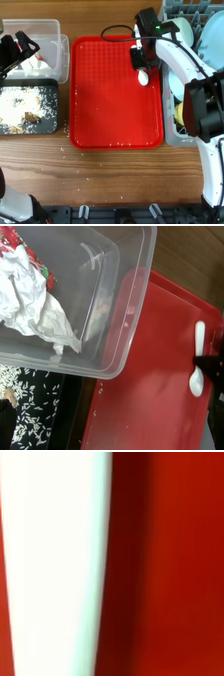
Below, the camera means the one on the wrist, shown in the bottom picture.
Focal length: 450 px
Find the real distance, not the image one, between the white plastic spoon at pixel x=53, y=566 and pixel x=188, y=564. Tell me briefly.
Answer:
approx 0.026 m
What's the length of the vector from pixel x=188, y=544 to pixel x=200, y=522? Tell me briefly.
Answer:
Just about 0.004 m.
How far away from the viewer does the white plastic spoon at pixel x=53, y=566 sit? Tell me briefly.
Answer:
Looks like 0.083 m.
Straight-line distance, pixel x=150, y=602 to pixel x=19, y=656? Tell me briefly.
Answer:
Somewhere around 0.028 m.
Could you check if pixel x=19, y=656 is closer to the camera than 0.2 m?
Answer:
yes
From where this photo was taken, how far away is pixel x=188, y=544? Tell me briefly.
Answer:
Approximately 0.088 m.
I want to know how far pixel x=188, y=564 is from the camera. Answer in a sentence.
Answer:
I'd say 0.089 m.
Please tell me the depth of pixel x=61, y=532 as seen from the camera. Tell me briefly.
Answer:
Approximately 0.082 m.
